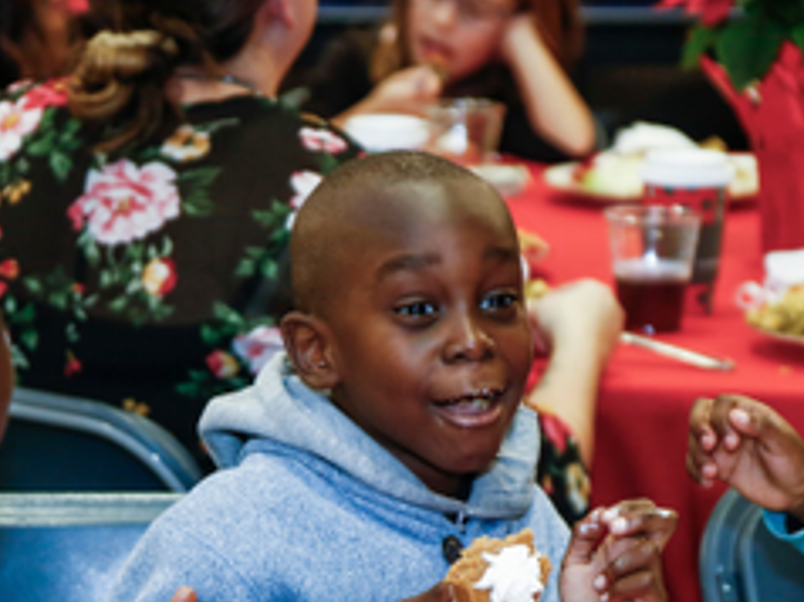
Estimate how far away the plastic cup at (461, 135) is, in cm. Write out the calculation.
Endpoints: (428, 120), (504, 120)
True span ≈ 19.3 cm
Span in the image = 504 - 428 = 76 px
Focal length ≈ 1860 px
Depth = focal length * true span / span in the image = 1860 * 19.3 / 76 = 472.3 cm
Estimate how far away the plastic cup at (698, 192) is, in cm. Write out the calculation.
Endpoints: (725, 155), (702, 309)
True span ≈ 30.4 cm
Span in the image = sqrt((725 - 702)^2 + (309 - 155)^2) = 156 px
Depth = focal length * true span / span in the image = 1860 * 30.4 / 156 = 362.5 cm
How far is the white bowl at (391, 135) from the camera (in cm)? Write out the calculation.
Endpoints: (342, 129), (429, 129)
True span ≈ 19.1 cm
Span in the image = 429 - 342 = 87 px
Depth = focal length * true span / span in the image = 1860 * 19.1 / 87 = 408.3 cm
